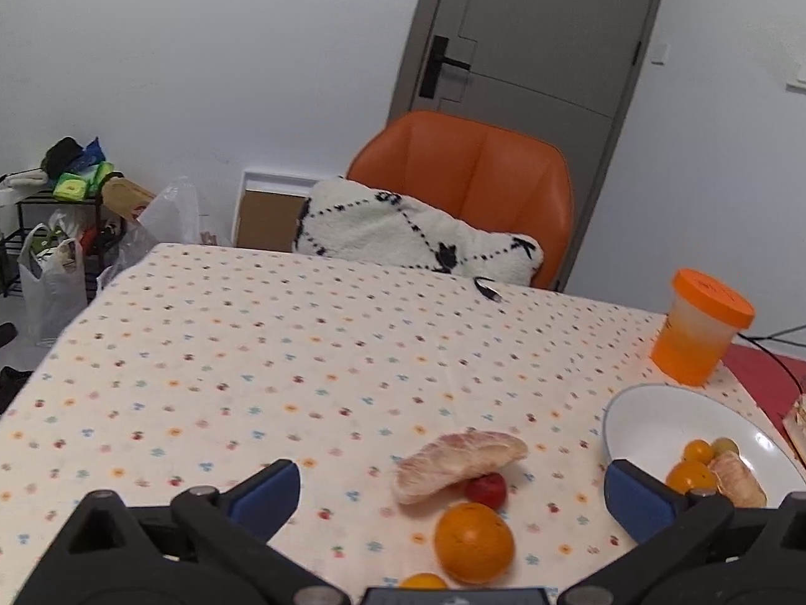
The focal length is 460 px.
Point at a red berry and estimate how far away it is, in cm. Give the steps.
Location: (488, 489)
Endpoints: (467, 481), (506, 495)
Apparent size = √((506 - 467)² + (495 - 481)²) = 41 px
True size ≈ 2.4 cm
Distance from the camera = focal length · true size / apparent size = 460 · 2.4 / 41 = 26.9 cm
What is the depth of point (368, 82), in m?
1.37
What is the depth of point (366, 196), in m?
0.81
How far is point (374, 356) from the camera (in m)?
0.36
